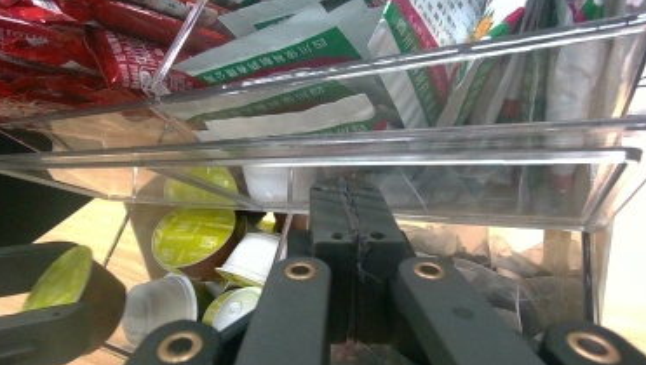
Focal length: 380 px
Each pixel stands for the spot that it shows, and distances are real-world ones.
[request] Please determine how far apart the spot at x=631, y=18 and the spot at x=194, y=119 are.
[reply] approx. 113 millimetres
[request] Estimate the camera's range to the spot at x=281, y=66.
[reply] approx. 123 millimetres
[request] Is the distance from the camera to the spot at x=631, y=18 greater than the distance to the spot at x=594, y=277? True or false?
[reply] false
[request] Find the depth of the spot at x=194, y=119.
[reply] approx. 127 millimetres
[request] How distant is the spot at x=195, y=294 from the spot at x=281, y=66?
[reply] approx. 178 millimetres
[request] Looking at this photo, what's the depth of the spot at x=195, y=294?
[reply] approx. 243 millimetres
[request] Tell me how far into the scene the spot at x=615, y=265 sits, measured from the camera.
[reply] approx. 252 millimetres
[request] How far into the scene is the spot at x=296, y=49, counting from the camera?
[reply] approx. 117 millimetres
